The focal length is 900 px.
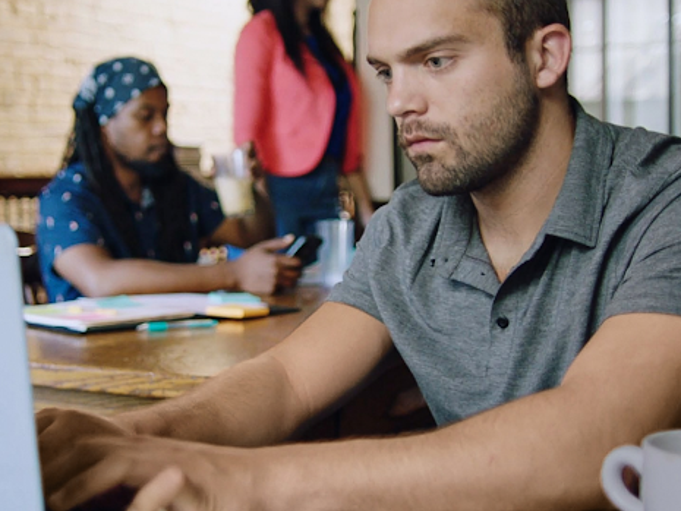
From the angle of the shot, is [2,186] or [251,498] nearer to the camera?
[251,498]

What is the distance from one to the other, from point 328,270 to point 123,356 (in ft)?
2.74

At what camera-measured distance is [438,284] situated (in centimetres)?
113

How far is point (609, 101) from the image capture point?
3810 mm

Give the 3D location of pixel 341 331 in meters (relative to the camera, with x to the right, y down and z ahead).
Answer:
(0.00, 0.10, 1.14)

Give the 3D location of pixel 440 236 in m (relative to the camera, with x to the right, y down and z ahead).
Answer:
(0.13, -0.02, 1.16)

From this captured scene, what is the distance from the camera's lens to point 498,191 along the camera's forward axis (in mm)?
1128

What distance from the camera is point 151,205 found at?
2364 mm

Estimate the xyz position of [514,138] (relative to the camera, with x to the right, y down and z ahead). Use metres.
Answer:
(0.21, -0.14, 1.11)

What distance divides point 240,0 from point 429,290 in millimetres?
5748

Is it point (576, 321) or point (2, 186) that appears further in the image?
point (2, 186)

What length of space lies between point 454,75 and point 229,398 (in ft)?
1.51

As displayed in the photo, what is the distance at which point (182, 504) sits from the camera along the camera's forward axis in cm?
61

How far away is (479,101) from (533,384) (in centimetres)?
34

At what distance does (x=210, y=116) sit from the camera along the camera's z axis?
6253 mm

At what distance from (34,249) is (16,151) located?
2925 mm

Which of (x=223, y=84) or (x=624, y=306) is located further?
(x=223, y=84)

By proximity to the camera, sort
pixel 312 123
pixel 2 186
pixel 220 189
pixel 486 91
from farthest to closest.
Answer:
1. pixel 2 186
2. pixel 312 123
3. pixel 220 189
4. pixel 486 91

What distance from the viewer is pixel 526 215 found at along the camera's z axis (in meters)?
1.13

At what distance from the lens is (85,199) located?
2160 mm

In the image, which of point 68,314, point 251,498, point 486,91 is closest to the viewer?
point 251,498

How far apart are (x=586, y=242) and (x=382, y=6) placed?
14.6 inches

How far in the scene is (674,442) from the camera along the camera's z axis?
0.53 meters
